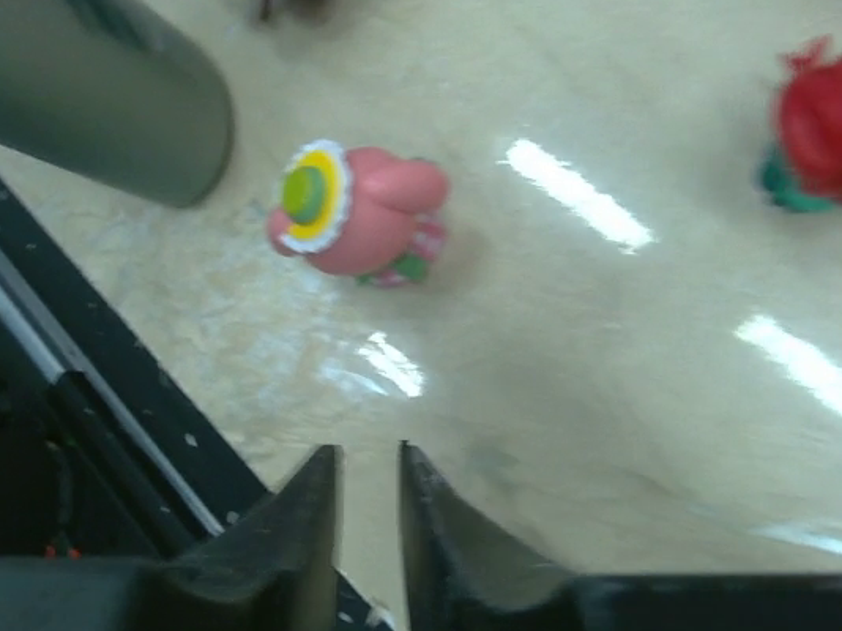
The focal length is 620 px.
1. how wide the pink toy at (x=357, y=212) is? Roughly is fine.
Close to 4 centimeters.
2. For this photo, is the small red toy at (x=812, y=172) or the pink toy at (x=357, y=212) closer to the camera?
The small red toy, it seems.
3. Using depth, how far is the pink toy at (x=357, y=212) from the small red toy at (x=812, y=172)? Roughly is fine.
Somewhere around 11 centimeters.
